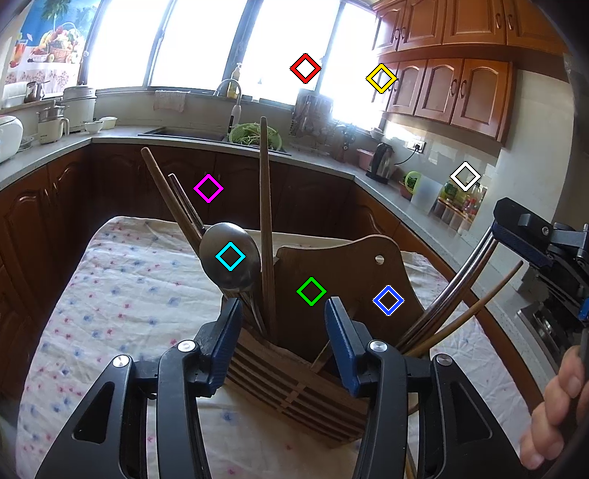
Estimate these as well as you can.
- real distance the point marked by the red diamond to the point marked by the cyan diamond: 187.0 centimetres
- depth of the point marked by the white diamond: 99.6 centimetres
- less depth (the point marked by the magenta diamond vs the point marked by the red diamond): the point marked by the magenta diamond
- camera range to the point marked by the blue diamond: 15.6 centimetres
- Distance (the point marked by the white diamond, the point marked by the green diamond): 130.8 centimetres
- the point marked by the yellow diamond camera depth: 134.5 centimetres
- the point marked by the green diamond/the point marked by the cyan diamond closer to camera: the point marked by the cyan diamond
